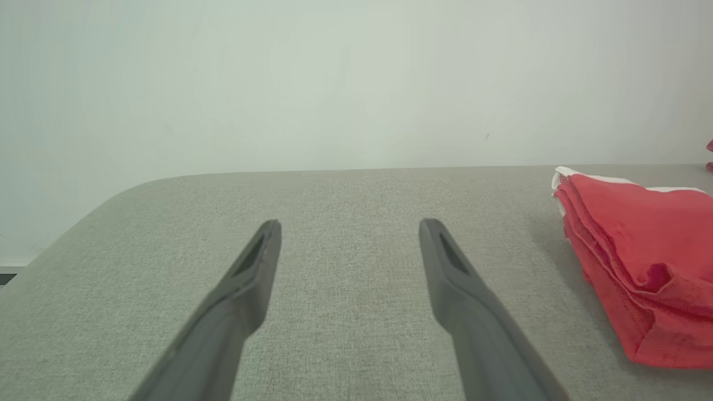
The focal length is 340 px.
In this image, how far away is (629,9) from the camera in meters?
0.573

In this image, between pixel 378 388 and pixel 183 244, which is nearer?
pixel 378 388

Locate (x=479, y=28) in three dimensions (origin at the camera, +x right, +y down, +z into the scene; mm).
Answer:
(205, -287, 576)

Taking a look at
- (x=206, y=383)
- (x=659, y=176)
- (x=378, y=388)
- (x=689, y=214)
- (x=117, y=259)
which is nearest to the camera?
(x=206, y=383)

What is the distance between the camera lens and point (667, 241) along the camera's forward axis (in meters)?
0.234

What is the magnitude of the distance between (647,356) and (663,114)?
2.224 ft

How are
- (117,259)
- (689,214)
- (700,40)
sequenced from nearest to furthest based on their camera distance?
(689,214), (117,259), (700,40)

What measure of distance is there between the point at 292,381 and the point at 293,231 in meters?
0.155

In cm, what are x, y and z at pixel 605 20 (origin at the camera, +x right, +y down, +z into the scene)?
(42.2, -30.6, 58.0)

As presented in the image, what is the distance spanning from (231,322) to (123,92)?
0.664m

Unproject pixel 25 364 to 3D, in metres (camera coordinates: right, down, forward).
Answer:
(-0.228, 0.113, 0.208)

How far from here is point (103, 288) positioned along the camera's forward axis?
27.0 cm

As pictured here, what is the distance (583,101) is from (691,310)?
1.837 ft

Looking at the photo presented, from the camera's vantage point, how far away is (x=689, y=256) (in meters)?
0.226

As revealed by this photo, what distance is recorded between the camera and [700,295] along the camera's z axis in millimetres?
189

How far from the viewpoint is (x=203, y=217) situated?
1.191 feet

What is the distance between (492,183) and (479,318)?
381mm

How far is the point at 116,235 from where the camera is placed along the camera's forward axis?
1.129 feet

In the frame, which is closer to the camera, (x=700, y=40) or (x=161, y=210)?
(x=161, y=210)

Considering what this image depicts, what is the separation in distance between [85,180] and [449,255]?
776 millimetres

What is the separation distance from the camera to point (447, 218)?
34.1 cm

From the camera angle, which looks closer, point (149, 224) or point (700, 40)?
point (149, 224)

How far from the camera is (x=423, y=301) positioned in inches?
9.66
